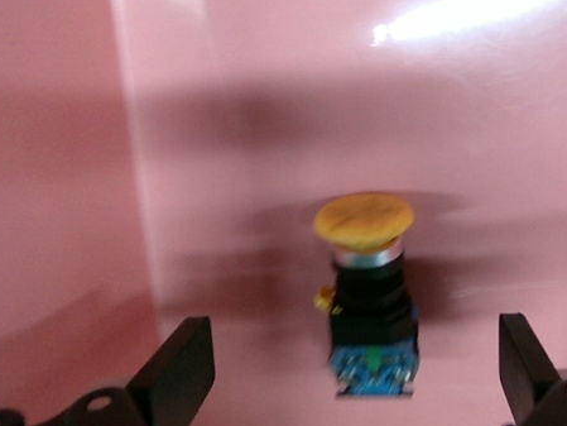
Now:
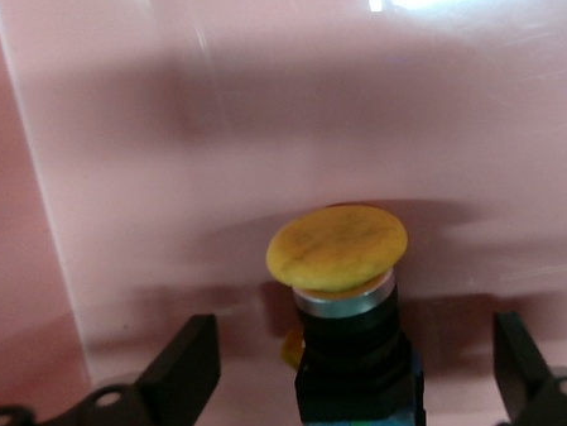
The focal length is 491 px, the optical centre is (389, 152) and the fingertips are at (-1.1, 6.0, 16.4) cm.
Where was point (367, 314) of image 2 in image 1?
[383, 267]
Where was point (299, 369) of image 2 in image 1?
[331, 308]
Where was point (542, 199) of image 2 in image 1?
[510, 193]
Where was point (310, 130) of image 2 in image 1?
[339, 138]
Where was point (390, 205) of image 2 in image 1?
[401, 194]
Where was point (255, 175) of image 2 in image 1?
[297, 169]
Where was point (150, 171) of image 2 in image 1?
[218, 166]
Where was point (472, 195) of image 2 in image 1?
[460, 189]
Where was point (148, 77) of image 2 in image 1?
[219, 96]
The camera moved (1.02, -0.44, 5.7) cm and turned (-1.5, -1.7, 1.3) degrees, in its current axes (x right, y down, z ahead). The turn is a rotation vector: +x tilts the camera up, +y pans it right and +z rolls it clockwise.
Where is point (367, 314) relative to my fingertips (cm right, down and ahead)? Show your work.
In image 1: (383, 267)
Lens distortion: small
With the camera's turn undone = (383, 267) rotated by (1.5, 1.7, -1.3) degrees = (400, 253)
Parallax in y = 253 − 314 = -61 px
Pixels from centre = 253 − 152 = 101 px
Depth = (focal length × move down − pixels from centre × move ahead) ÷ parallax = (491 × (-0.44) − 101 × 5.7) ÷ (-61) = (-216.04 − 575.7) ÷ (-61) = -791.74 ÷ (-61) = 13.0 cm
Right of the camera = (x − centre x) × depth ÷ focal length = (367 − 389) × 13.0 ÷ 491 = -0.6 cm
Down from the camera = (y − centre y) × depth ÷ focal length = (314 − 152) × 13.0 ÷ 491 = 4.3 cm
From the fingertips = (right, down, depth) − fingertips = (-0.6, 4.3, 13.0) − (-1.1, 6.0, 16.4) = (0.5, -1.7, -3.4) cm
Is that point where the fingertips would close? no
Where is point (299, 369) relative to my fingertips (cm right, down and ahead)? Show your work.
In image 1: (331, 308)
Lens distortion: small
With the camera's turn undone = (331, 308) rotated by (1.5, 1.7, -1.3) degrees = (349, 295)
Parallax in y = 295 − 369 = -74 px
Pixels from centre = 295 − 152 = 143 px
Depth = (focal length × move down − pixels from centre × move ahead) ÷ parallax = (491 × (-0.44) − 143 × 5.7) ÷ (-74) = (-216.04 − 815.1) ÷ (-74) = -1031.14 ÷ (-74) = 13.9 cm
Right of the camera = (x − centre x) × depth ÷ focal length = (299 − 389) × 13.9 ÷ 491 = -2.5 cm
Down from the camera = (y − centre y) × depth ÷ focal length = (369 − 152) × 13.9 ÷ 491 = 6.1 cm
From the fingertips = (right, down, depth) − fingertips = (-2.5, 6.1, 13.9) − (-1.1, 6.0, 16.4) = (-1.4, 0.1, -2.5) cm
Is that point where the fingertips would close? yes
